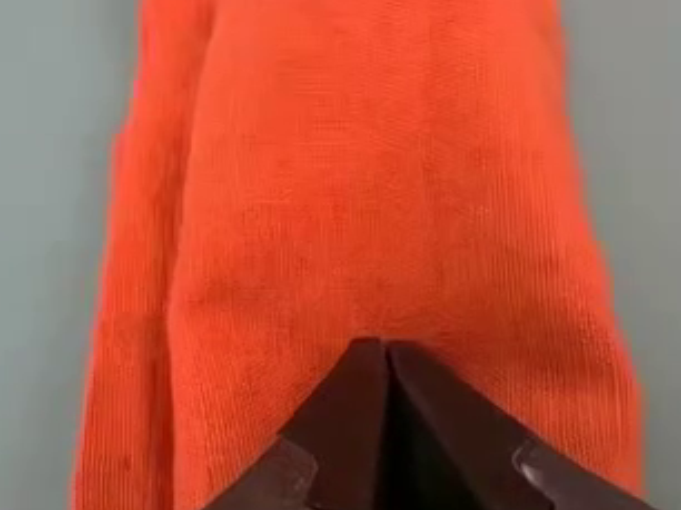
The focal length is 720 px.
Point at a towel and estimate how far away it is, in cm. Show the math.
Position in the image: (348, 203)
Opposite edges: (112, 187), (581, 187)
Size in pixels = 581 - 112 = 469 px
Actual size ≈ 7.8 cm
Distance = focal length * actual size / size in pixels = 720 * 7.8 / 469 = 12.0 cm
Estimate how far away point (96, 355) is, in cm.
11.6
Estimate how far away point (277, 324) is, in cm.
10.6
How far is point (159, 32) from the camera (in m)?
0.133
